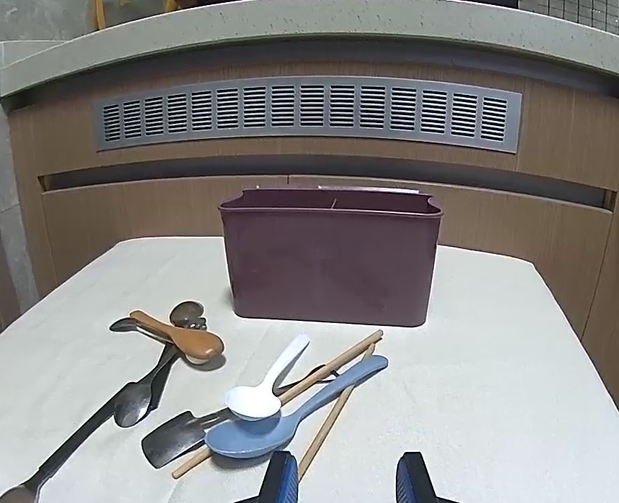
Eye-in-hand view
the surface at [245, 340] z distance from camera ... 370 mm
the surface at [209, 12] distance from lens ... 505 mm
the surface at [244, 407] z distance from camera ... 254 mm
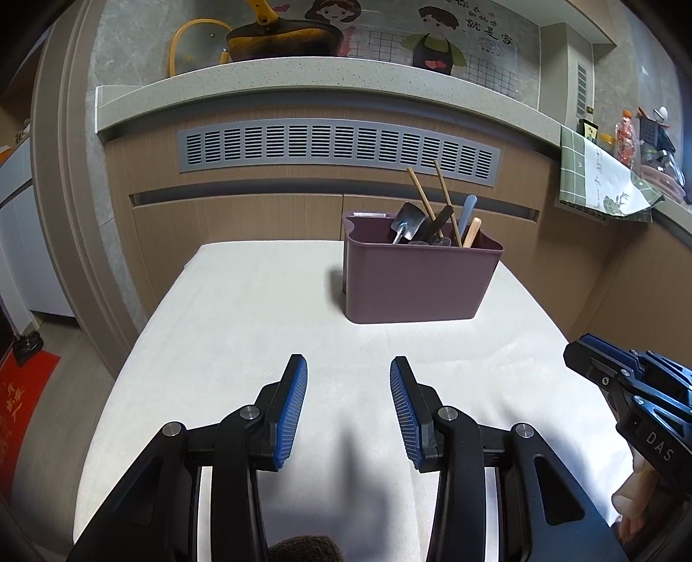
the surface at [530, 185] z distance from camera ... 431 mm
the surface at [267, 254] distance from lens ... 431 mm
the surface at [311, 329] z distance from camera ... 298 mm
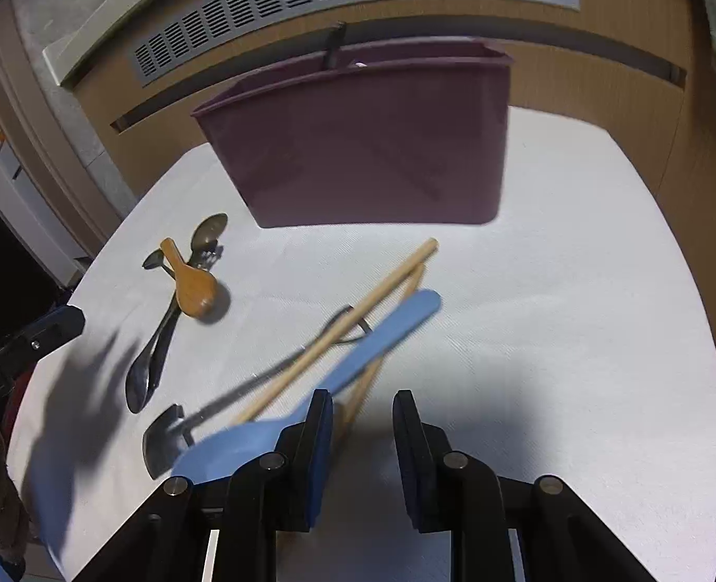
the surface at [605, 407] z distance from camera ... 104 mm
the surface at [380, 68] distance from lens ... 123 mm
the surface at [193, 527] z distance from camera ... 54 mm
